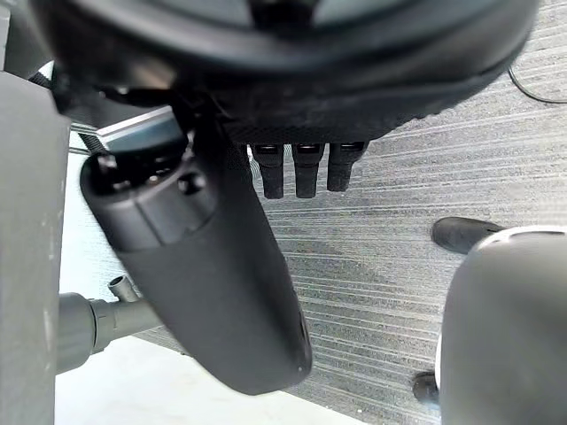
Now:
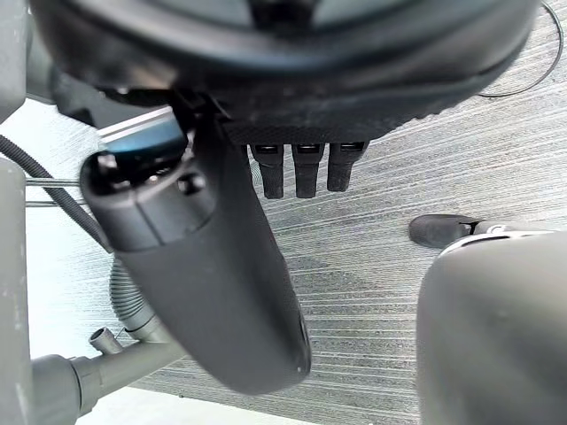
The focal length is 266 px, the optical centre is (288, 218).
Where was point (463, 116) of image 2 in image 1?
[513, 119]
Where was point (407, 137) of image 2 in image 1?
[448, 133]
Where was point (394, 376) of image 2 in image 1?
[391, 370]
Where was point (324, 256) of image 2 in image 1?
[339, 244]
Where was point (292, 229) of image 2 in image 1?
[311, 212]
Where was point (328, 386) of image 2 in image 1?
[323, 368]
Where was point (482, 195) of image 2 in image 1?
[517, 205]
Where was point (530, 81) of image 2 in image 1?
out of view
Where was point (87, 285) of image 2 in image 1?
hidden
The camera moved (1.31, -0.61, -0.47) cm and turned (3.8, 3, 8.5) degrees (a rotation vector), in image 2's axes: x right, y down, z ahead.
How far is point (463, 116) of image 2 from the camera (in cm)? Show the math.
In image 1: (513, 119)
Lens distortion: small
With the camera's turn undone = (513, 119) rotated by (-3.8, -3, -8.5) degrees = (471, 113)
Parallax in x = 471 − 463 = 8 px, too small to triangulate
Estimated depth ≈ 52.1 cm
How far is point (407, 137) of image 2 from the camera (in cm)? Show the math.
In image 1: (448, 133)
Lens distortion: small
With the camera's turn undone = (448, 133) rotated by (-3.8, -3, -8.5) degrees = (414, 134)
Parallax in x = 414 − 407 = 7 px, too small to triangulate
Estimated depth ≈ 56.7 cm
